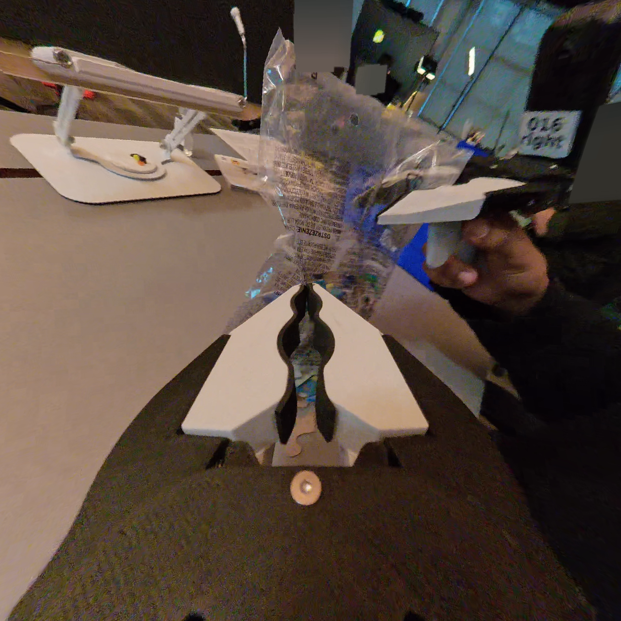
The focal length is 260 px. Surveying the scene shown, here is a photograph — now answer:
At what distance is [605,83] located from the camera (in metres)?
0.16

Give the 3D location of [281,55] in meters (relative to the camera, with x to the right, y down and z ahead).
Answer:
(-0.014, -0.122, 0.125)

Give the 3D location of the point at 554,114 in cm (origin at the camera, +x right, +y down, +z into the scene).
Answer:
(17.5, -14.0, 18.7)

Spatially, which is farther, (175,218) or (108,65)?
(175,218)

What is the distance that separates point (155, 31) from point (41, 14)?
0.309ft

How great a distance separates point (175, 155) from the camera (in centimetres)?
47.1

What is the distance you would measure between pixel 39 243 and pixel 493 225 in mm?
409

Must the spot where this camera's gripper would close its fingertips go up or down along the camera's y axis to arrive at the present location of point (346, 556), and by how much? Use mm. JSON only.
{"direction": "down", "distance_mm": 54}

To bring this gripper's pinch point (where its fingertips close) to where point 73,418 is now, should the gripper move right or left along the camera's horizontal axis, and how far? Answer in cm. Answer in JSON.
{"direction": "left", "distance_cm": 16.2}

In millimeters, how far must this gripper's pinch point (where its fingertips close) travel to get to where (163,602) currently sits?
130

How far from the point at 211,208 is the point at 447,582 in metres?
0.46

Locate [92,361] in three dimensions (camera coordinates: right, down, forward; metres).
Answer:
(-0.172, 0.040, 0.206)

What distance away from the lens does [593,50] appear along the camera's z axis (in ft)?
0.51

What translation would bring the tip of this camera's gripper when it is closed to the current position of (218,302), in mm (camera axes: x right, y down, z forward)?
(-104, 5, 141)

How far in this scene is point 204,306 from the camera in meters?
0.28

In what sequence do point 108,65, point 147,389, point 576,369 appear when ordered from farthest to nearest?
point 576,369, point 108,65, point 147,389

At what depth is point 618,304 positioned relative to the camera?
1.25 meters

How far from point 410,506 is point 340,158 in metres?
0.15

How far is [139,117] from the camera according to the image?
210.2cm

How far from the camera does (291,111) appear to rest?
0.13 m

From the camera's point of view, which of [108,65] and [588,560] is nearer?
[588,560]

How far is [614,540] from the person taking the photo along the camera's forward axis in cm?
18.4

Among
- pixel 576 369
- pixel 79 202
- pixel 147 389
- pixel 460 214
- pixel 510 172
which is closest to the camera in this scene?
pixel 460 214

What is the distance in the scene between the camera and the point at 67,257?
0.846 feet

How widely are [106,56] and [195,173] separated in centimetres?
21.3

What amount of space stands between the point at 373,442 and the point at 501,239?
0.21m
